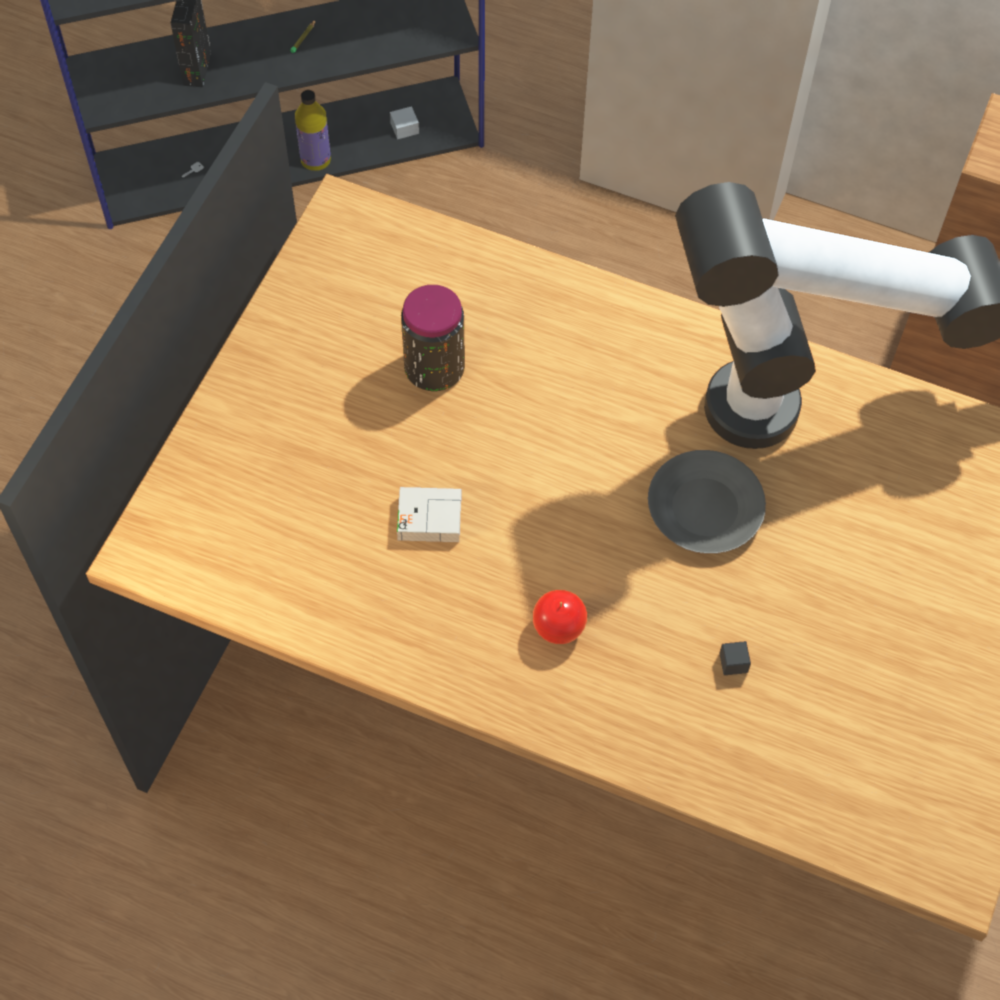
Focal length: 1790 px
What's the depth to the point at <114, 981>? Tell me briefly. Looks like 301 centimeters.
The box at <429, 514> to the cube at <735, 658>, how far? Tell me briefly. 45 centimeters or so.
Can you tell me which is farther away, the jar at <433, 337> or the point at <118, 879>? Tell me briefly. The more distant is the point at <118, 879>.
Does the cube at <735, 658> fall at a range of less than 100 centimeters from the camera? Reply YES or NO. NO
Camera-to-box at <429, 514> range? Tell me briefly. About 239 centimeters.
